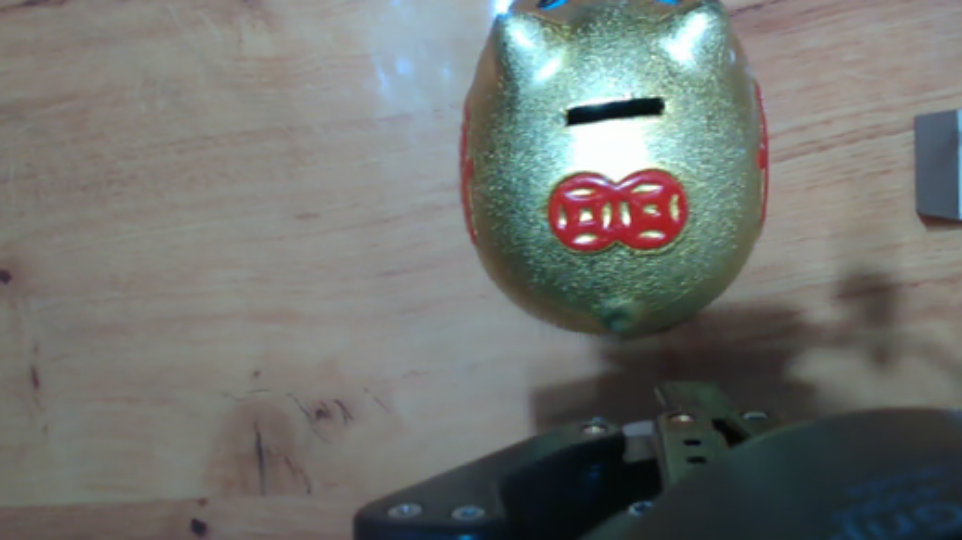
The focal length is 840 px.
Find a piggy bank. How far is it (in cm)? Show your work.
Pixel: (613, 158)
Endpoints: (461, 143), (766, 143)
Size in the image = 766 − 461 = 305 px
Real size ≈ 12.0 cm
Depth = focal length × real size / size in the image = 840 × 12.0 / 305 = 33.0 cm
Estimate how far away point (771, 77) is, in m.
0.42
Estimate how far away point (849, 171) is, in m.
0.42
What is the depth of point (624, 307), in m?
0.32
